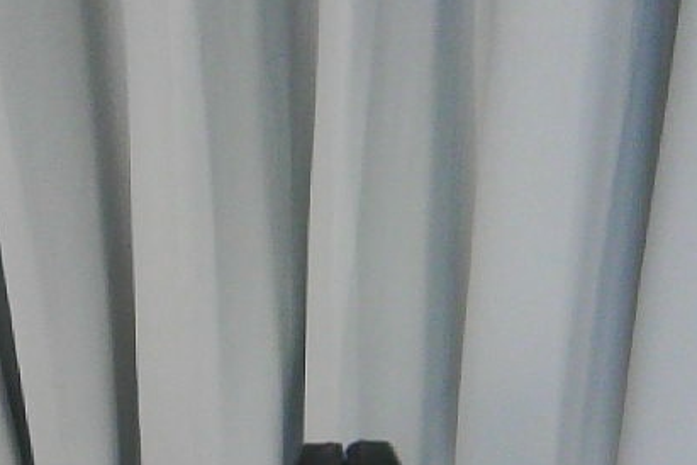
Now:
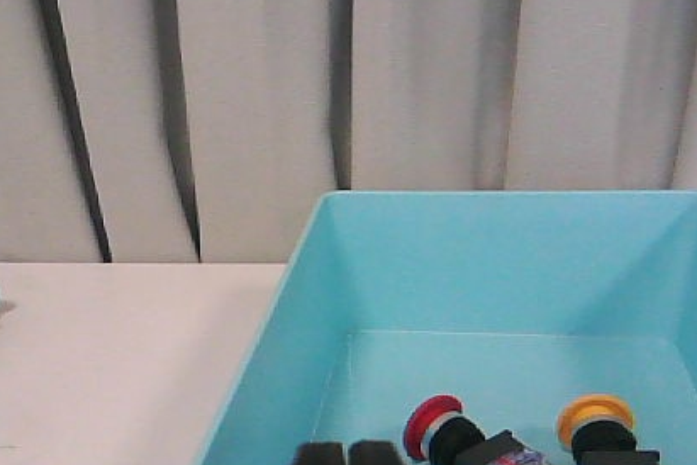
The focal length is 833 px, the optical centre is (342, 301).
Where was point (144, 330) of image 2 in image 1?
out of view
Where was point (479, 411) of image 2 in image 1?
out of view
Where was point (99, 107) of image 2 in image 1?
[55, 462]
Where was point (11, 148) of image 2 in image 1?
out of view
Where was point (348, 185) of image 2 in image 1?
out of view
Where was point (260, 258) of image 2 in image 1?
out of view
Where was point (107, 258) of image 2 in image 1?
out of view
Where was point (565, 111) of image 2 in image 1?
out of view
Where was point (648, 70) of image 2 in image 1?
[577, 435]
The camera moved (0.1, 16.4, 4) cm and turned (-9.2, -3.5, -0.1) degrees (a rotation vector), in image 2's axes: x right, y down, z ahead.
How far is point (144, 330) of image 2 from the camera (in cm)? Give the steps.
Same point in image 1: out of view, so can't triangulate
Depth ≈ 60.7 cm
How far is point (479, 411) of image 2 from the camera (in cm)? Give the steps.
Same point in image 1: out of view, so can't triangulate
Depth ≈ 49.4 cm
